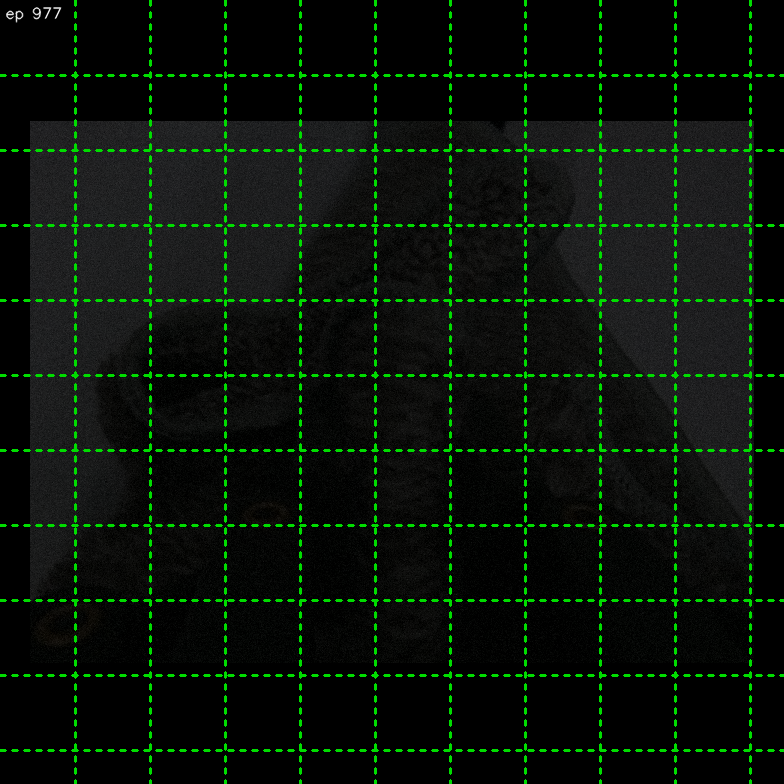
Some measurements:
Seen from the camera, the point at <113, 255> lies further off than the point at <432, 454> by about 9.1 cm.
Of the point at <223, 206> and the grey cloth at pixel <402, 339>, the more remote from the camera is the point at <223, 206>.
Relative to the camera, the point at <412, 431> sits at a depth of 9.0 cm.
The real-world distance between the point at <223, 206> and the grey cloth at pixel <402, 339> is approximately 12.9 cm.
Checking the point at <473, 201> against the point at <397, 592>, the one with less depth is the point at <397, 592>.
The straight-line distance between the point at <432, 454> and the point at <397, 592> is 2.2 cm.
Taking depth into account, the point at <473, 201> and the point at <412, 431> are 5.4 cm apart.
